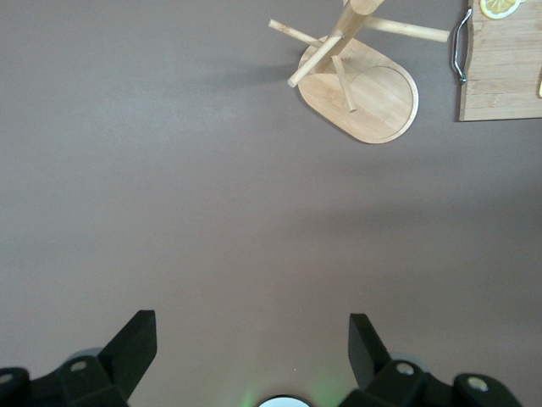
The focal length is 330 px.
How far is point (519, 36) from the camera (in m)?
0.526
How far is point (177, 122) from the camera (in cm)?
57.4
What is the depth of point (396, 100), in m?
0.555
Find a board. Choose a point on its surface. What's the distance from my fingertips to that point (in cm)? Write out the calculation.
Where the fingertips would meet: at (253, 331), depth ≈ 16.4 cm
Board: at (503, 65), depth ≈ 53.5 cm
Forward = object depth − fingertip depth = 53.5 − 16.4 = 37.1 cm
Right of the fingertips ≈ 38.8 cm
Down from the fingertips ≈ -29.5 cm
Distance = √(forward² + right² + down²) = √(37.1² + 38.8² + (-29.5)²) = 61.3 cm
